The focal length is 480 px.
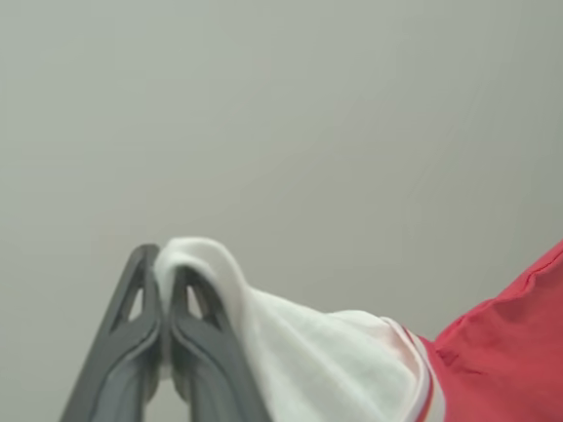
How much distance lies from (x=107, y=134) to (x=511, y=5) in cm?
57.8

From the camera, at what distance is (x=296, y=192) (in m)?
0.632

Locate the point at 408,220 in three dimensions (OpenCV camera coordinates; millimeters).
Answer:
(164, 13, 709)

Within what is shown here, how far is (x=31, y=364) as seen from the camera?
1.648 feet

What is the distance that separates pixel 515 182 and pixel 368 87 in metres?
0.273

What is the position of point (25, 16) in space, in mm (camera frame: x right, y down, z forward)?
(-270, -215, 466)

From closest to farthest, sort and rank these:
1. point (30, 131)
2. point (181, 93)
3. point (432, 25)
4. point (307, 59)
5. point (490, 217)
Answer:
point (30, 131) → point (181, 93) → point (307, 59) → point (432, 25) → point (490, 217)

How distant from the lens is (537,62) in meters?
0.775

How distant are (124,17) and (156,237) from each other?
0.840ft

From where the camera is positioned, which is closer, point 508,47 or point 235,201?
point 235,201

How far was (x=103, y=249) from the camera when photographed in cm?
52.9

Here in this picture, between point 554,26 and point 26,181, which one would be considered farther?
point 554,26

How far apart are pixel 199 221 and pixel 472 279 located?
16.40 inches

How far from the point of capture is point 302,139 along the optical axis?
62.9cm

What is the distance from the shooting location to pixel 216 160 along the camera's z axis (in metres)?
0.580

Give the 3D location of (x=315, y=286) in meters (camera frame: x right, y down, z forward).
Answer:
(0.043, 0.098, 0.656)

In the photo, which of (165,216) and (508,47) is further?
(508,47)

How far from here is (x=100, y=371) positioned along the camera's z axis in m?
0.068

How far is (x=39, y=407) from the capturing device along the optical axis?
1.676 ft

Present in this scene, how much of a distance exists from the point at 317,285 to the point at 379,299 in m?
0.096

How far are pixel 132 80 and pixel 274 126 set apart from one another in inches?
7.27

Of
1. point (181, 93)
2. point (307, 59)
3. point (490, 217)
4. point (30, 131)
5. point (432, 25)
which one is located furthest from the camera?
point (490, 217)

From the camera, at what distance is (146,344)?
0.075m
